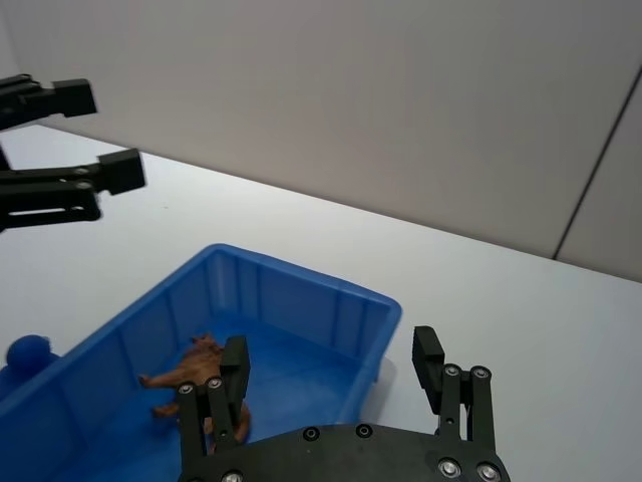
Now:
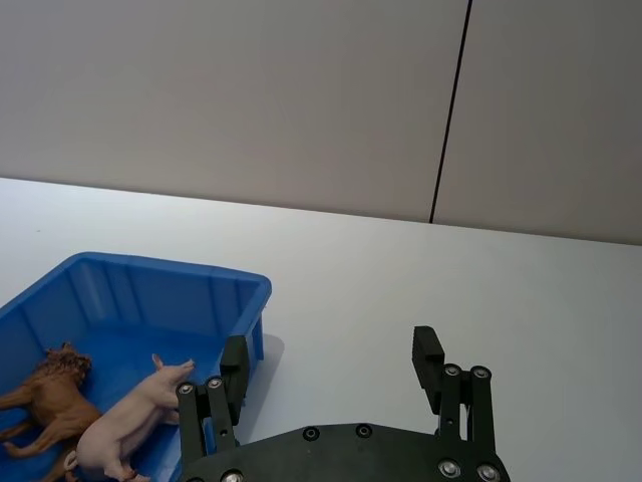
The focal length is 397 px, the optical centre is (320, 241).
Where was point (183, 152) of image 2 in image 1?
[304, 148]
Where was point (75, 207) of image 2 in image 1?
[198, 188]
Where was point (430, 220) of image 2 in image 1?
[555, 255]
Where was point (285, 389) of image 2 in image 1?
[397, 418]
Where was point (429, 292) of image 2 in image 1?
[554, 341]
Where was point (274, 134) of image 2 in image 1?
[401, 143]
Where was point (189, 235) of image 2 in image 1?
[302, 234]
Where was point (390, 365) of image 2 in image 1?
[510, 416]
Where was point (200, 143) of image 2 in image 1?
[322, 142]
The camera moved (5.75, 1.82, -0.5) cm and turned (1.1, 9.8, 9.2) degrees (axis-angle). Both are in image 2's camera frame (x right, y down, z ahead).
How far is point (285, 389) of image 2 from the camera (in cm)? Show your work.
In image 1: (397, 418)
Lens distortion: small
Corrected for the turn = (397, 418) rotated by (-1.1, -9.8, -9.2) degrees = (356, 414)
Parallax in x = 356 - 285 = 71 px
Pixels from centre = 356 - 320 = 36 px
Depth = (focal length × move right - pixels from centre × move ahead) / parallax = (397 × 5.75 - 36 × (-0.5)) / 71 = (2282.75 - (-18)) / 71 = 2300.75 / 71 = 32.4 cm
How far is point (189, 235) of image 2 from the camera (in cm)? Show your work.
In image 1: (302, 234)
Lens distortion: small
Corrected for the turn = (302, 234) rotated by (-1.1, -9.8, -9.2) degrees = (233, 250)
Parallax in x = 233 - 189 = 44 px
Pixels from centre = 233 - 320 = -87 px
Depth = (focal length × move right - pixels from centre × move ahead) / parallax = (397 × 5.75 - (-87) × (-0.5)) / 44 = (2282.75 - 43.5) / 44 = 2239.25 / 44 = 50.9 cm
